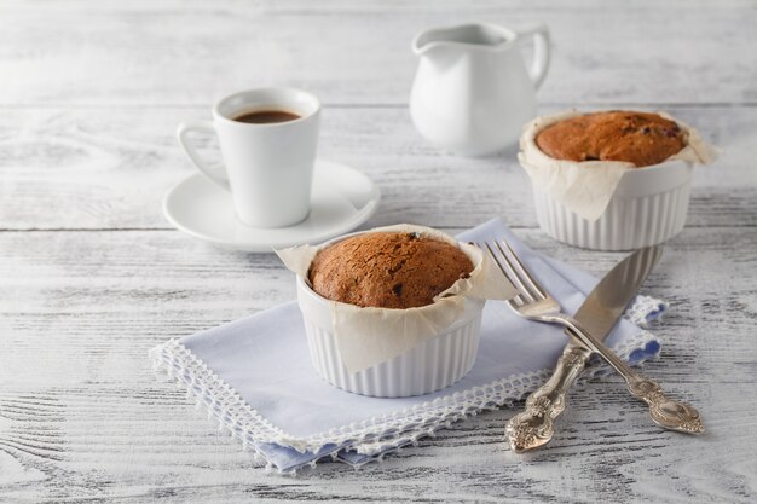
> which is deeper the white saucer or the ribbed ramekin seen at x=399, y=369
white saucer
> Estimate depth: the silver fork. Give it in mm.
778
